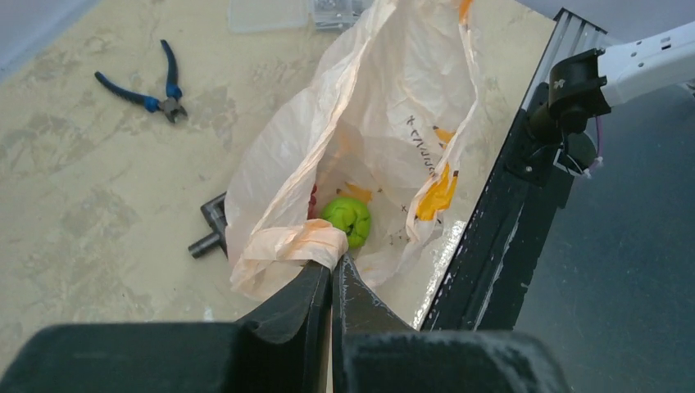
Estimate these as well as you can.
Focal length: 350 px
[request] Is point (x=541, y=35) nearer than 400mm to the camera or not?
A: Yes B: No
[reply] B
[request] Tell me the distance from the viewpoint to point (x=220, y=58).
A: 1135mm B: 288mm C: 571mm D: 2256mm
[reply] C
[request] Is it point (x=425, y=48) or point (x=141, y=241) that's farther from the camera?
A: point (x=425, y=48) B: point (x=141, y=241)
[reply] B
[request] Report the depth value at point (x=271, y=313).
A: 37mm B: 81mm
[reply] B
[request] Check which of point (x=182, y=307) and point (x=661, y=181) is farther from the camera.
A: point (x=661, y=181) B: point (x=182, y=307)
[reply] A
